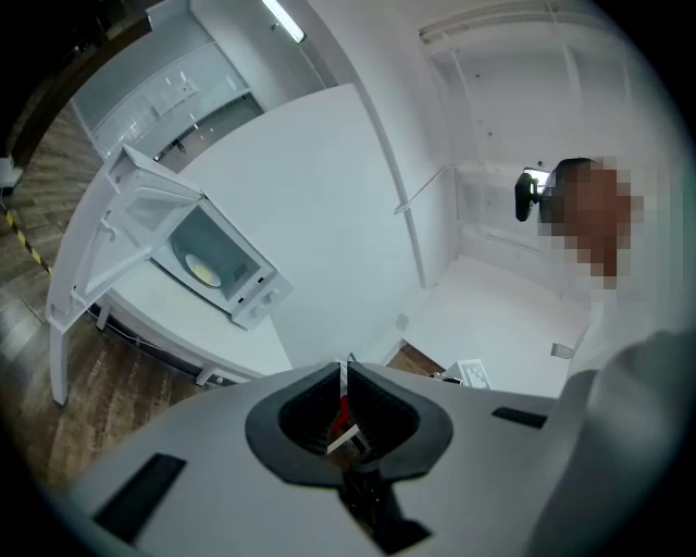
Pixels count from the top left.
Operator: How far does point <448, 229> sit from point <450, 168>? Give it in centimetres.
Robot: Roughly 75.0 cm in a straight line.
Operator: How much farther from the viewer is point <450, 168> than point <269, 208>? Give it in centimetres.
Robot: by 69.3 cm
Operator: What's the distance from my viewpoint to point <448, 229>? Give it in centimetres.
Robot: I'd estimate 188.3 cm.
